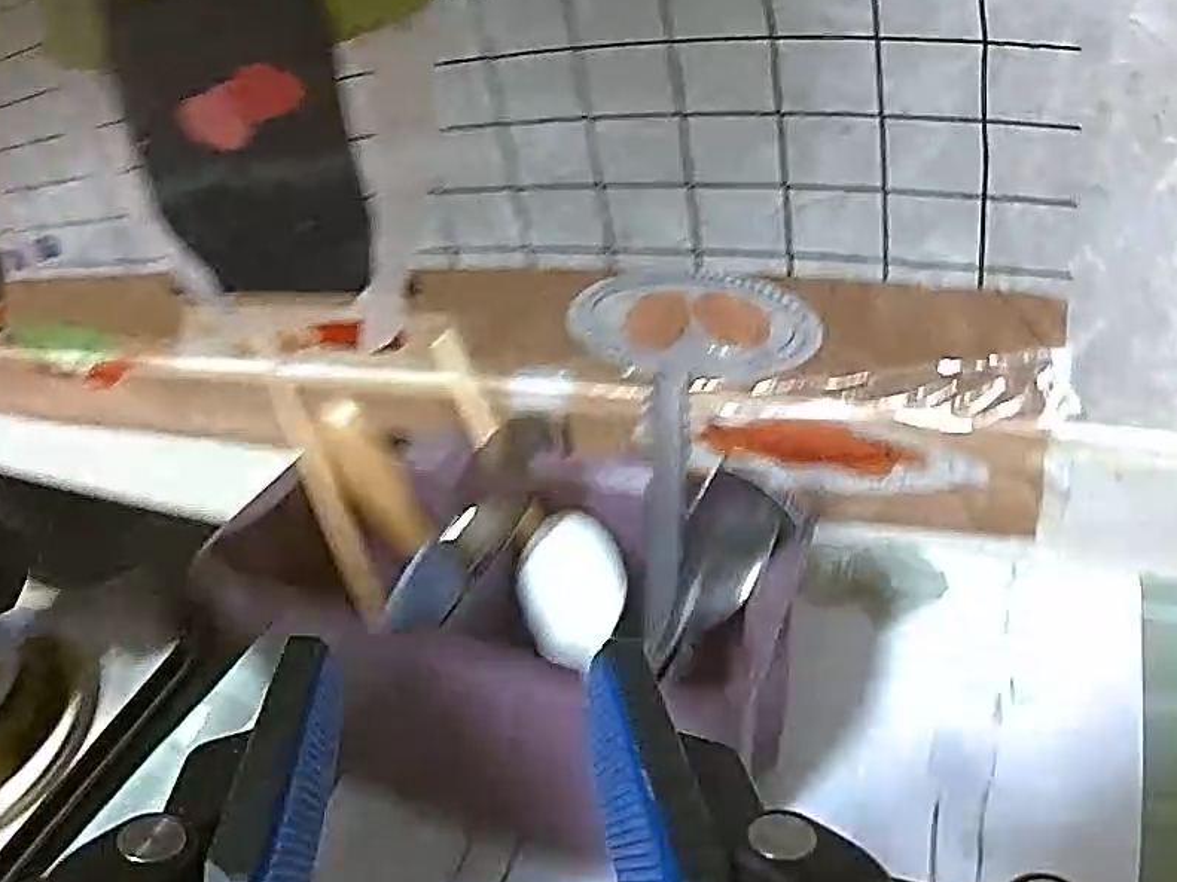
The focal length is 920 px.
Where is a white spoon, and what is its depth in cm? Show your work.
Position in the image: (572, 582)
Edges: (518, 562), (621, 614)
Span in the image = √((621 - 518)² + (614 - 562)²) = 115 px
True span ≈ 3.6 cm
Depth = focal length × true span / span in the image = 920 × 3.6 / 115 = 28.8 cm
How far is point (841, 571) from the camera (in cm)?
36.9
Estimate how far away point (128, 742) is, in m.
0.368
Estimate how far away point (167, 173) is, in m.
0.491
